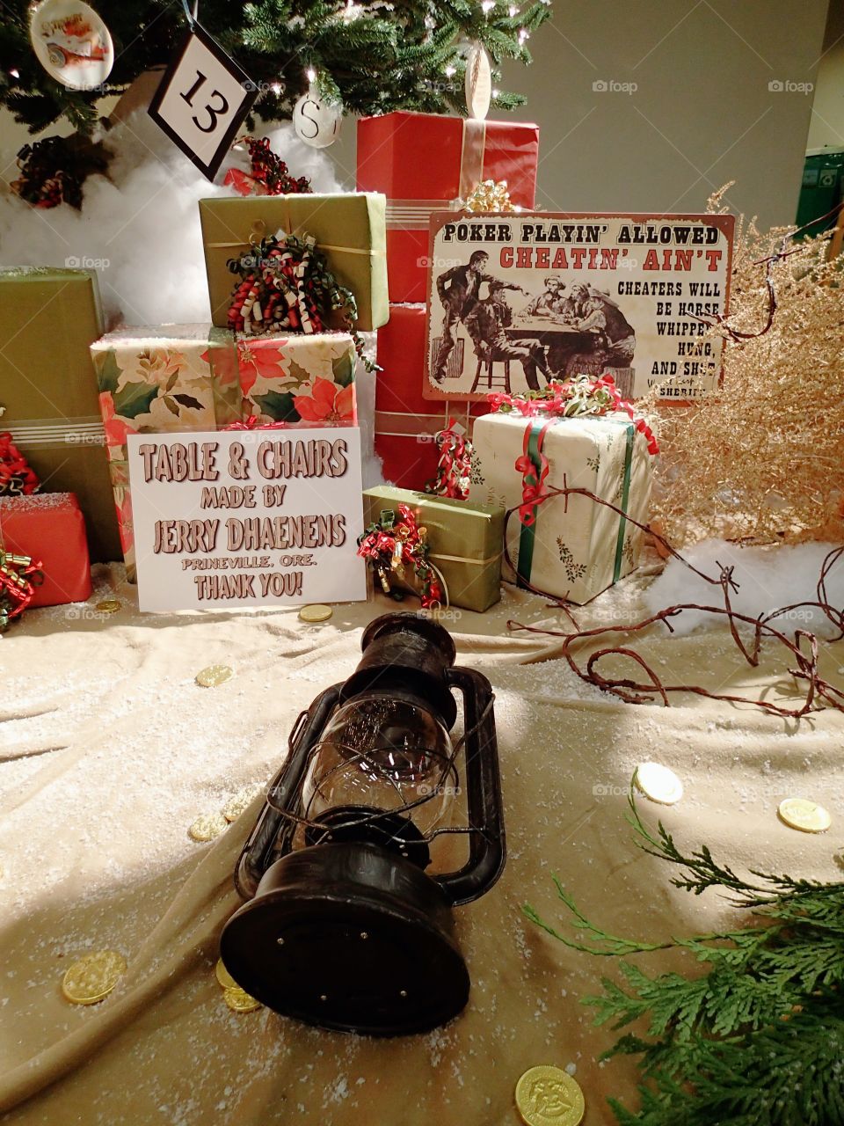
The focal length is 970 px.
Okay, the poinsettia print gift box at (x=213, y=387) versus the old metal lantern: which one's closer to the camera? the old metal lantern
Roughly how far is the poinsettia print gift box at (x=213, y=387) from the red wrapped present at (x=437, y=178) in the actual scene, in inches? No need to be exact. ~18 in
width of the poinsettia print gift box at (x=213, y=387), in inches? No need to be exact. ~12 in
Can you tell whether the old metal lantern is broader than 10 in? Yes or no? no
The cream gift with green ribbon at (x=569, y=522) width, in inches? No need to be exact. ~7 in
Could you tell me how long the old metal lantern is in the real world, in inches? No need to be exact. ~11 in
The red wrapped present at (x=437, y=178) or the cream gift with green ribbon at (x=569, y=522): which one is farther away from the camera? the red wrapped present
